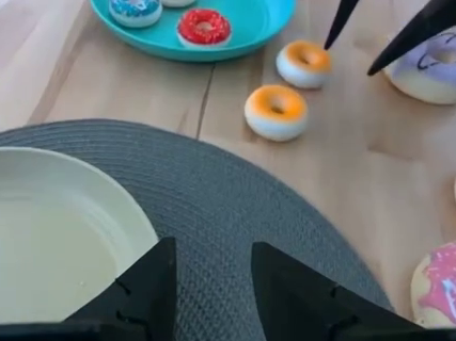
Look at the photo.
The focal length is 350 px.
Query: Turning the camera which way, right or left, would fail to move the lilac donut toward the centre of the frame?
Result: left
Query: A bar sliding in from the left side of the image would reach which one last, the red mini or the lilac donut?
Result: the lilac donut
